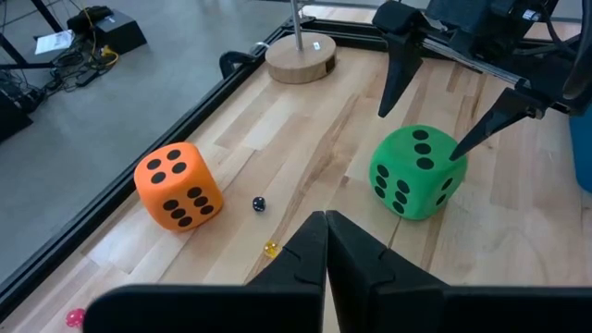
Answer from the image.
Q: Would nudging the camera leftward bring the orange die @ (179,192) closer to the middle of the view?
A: Yes
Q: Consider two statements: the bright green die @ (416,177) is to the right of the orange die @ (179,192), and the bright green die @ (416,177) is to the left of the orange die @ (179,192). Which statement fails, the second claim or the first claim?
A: The second claim
